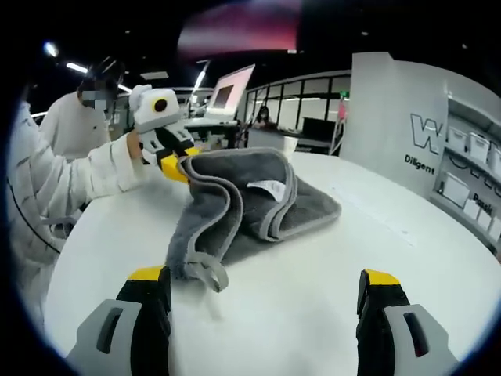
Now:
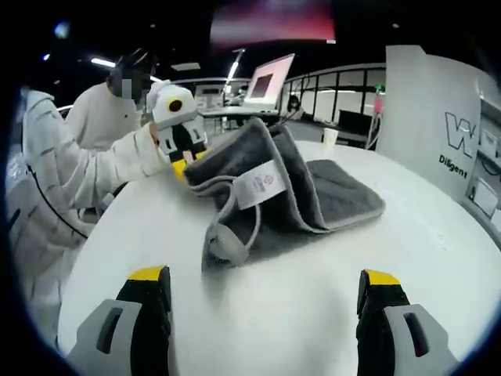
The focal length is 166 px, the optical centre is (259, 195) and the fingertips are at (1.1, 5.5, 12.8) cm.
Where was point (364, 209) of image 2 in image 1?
[319, 214]
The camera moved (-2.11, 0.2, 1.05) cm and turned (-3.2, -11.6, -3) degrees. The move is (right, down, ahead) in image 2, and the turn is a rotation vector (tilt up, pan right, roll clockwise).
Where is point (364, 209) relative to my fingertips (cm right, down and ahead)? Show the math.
Match in image 1: (319, 214)
Lens distortion: too large to triangulate
Depth ~ 21.2 cm
Right of the camera ~ 15.5 cm
Down from the camera ~ 2.1 cm
From the fingertips = (right, down, depth) - fingertips = (15.5, 2.1, 21.2) - (1.1, 5.5, 12.8) = (14.4, -3.4, 8.4) cm
Is that point where the fingertips would close? no
